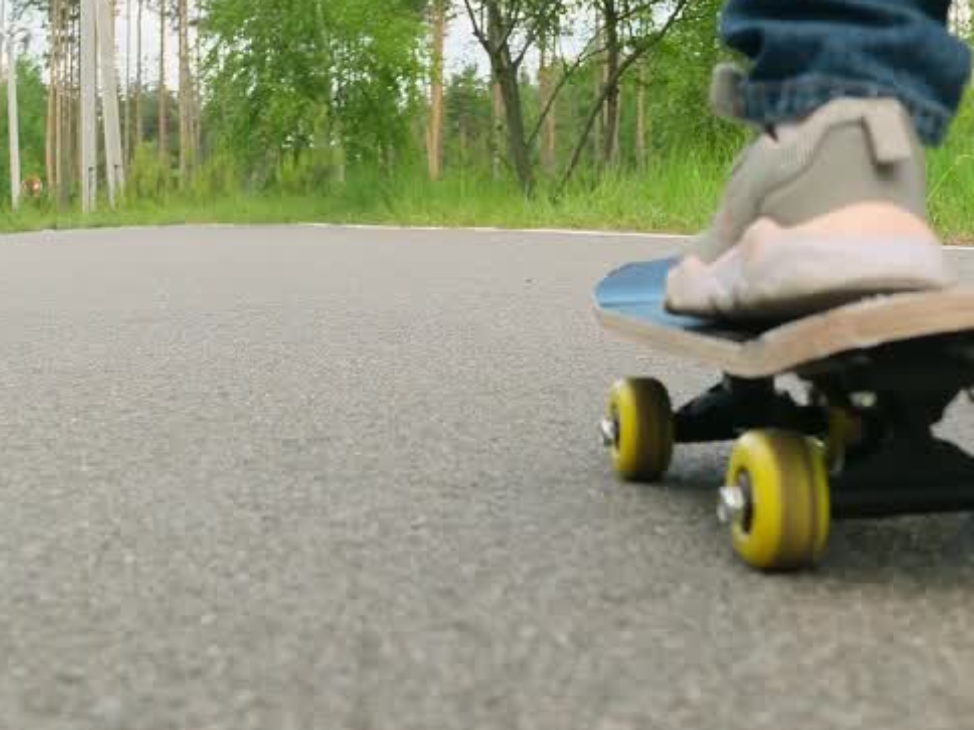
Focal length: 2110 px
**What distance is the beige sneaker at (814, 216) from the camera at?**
0.835 m

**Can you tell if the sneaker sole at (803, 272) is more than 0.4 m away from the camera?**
yes

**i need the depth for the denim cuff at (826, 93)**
0.855 m

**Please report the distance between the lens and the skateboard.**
0.892 m

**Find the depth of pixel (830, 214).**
0.832 m

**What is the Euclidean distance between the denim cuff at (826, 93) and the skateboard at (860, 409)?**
0.138 m

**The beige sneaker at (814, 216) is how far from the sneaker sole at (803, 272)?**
0.025 m

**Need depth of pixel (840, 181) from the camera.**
0.837 m

